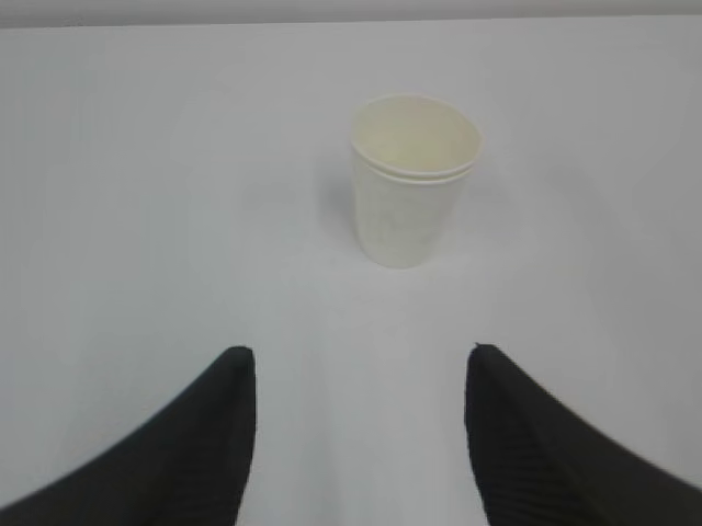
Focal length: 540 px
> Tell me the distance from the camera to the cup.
32.4 cm
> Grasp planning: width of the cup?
6.3 cm
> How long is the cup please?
10.0 cm
